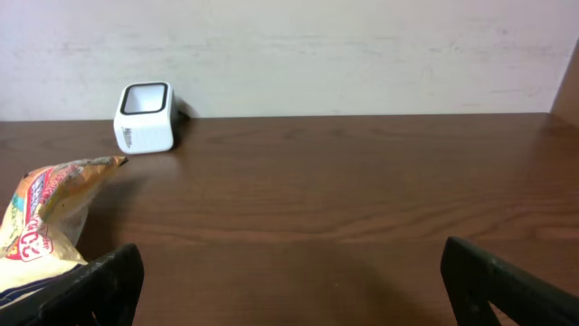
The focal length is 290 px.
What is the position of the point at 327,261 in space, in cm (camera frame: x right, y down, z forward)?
(4.1, 10.1, 29.8)

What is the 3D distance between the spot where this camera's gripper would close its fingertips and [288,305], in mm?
186

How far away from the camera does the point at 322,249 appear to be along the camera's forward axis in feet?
1.019

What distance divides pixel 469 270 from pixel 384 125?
0.518 meters

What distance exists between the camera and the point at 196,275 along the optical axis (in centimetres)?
28.6

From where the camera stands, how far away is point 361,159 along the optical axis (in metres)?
0.462

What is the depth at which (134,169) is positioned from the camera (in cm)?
45.3

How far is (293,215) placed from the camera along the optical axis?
35.6 centimetres

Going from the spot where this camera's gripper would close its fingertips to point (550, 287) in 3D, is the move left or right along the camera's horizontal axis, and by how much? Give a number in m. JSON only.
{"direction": "right", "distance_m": 0.057}

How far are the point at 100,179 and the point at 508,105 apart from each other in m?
0.734

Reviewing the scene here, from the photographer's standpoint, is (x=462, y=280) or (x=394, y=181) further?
(x=394, y=181)

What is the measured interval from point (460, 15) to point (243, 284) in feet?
1.843

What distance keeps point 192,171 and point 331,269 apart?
10.23 inches

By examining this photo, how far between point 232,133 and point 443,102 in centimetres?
43.2

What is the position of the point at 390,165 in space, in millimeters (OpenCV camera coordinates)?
(158, 5, 448)

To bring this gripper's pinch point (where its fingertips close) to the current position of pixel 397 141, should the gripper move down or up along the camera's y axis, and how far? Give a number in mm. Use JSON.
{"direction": "up", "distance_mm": 70}

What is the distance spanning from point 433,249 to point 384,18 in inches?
15.82

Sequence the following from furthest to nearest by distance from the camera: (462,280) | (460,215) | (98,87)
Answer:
(98,87) > (460,215) > (462,280)

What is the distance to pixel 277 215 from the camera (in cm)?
35.8

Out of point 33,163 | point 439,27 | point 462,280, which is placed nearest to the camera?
point 462,280

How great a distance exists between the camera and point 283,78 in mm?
570

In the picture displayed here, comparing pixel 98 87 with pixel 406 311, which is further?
pixel 98 87

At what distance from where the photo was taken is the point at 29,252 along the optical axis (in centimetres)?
24.6

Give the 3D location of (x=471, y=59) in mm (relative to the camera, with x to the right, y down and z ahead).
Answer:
(351, -194, 552)

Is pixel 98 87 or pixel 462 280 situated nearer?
pixel 462 280

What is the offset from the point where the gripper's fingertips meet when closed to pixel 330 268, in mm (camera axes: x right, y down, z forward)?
(44, 71, 195)

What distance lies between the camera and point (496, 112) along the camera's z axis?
1.993 ft
